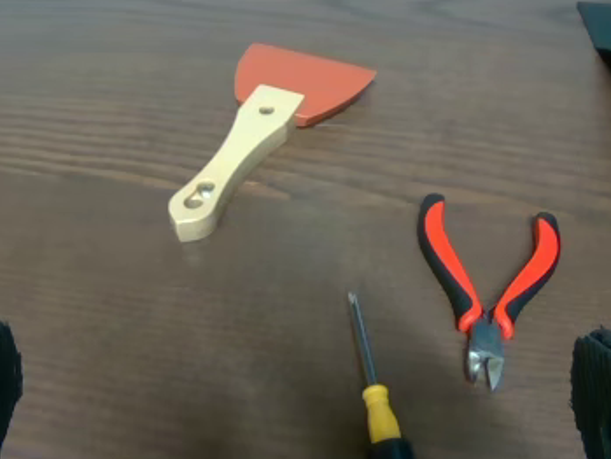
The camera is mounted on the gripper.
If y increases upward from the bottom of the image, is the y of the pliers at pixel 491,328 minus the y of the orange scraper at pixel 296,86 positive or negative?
negative

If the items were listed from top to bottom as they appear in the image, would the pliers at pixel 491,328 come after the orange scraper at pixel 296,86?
yes

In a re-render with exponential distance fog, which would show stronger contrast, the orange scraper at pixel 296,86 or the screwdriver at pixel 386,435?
the screwdriver

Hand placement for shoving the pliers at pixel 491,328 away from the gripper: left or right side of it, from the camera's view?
left

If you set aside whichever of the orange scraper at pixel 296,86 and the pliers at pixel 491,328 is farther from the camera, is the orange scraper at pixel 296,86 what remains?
no

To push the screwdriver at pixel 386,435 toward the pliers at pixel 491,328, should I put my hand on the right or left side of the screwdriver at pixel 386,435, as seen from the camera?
left

